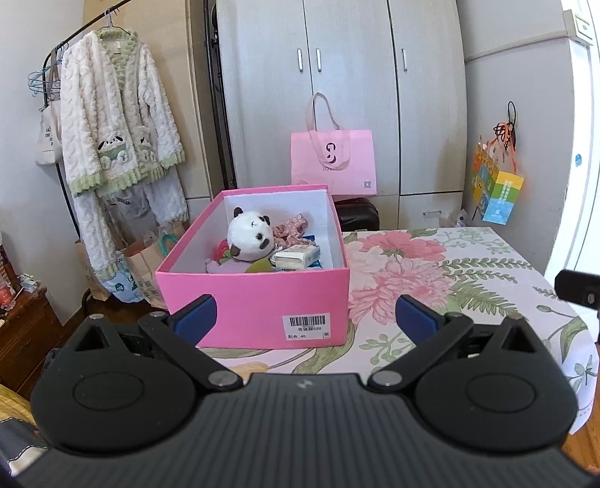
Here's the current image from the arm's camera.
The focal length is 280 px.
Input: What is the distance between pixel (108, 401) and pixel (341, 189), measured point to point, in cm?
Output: About 101.1 cm.
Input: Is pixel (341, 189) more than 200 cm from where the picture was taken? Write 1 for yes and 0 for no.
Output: 0
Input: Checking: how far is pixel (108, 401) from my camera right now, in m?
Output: About 0.041 m.
